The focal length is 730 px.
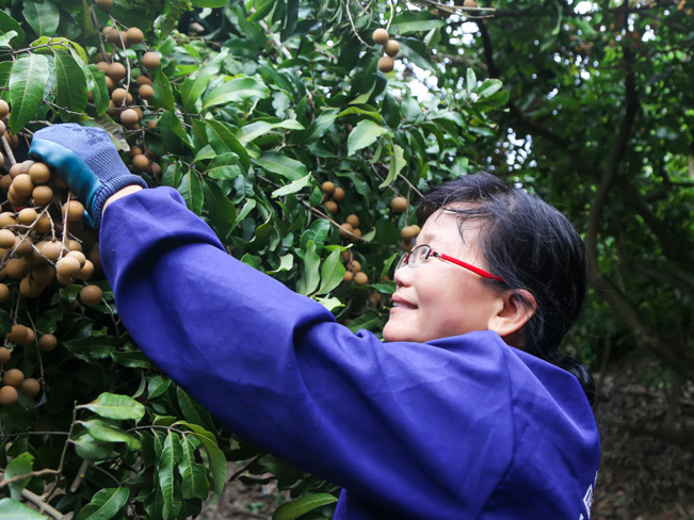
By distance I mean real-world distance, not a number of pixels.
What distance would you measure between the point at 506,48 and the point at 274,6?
202 cm

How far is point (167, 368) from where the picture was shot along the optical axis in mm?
904

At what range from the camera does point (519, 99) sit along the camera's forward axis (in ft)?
12.1

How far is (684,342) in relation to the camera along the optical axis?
5.04 metres

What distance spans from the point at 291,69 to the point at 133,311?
1079mm

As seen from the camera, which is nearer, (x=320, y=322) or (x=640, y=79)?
(x=320, y=322)

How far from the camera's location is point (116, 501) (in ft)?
3.57

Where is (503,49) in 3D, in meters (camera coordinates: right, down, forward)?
(0.75, -1.01, 3.49)

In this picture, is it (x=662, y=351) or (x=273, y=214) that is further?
(x=662, y=351)

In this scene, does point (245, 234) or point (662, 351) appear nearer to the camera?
point (245, 234)

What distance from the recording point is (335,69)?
1.71 m

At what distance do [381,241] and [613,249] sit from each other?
164 inches

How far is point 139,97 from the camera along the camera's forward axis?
1412 mm

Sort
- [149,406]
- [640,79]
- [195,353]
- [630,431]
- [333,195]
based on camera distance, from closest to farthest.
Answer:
[195,353], [149,406], [333,195], [640,79], [630,431]

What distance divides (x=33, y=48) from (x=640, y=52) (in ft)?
10.0

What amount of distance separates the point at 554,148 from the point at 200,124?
3.05 metres

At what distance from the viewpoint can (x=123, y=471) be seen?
124 centimetres

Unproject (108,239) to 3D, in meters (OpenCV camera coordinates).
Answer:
(-0.32, -0.03, 0.95)

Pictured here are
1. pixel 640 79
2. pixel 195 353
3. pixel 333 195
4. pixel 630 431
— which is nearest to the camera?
pixel 195 353

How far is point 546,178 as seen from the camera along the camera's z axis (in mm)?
4406

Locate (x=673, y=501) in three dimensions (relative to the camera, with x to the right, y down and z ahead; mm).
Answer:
(2014, 1492, 4537)

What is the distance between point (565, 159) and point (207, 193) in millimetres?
3007

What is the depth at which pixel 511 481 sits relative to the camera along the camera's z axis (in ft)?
3.05
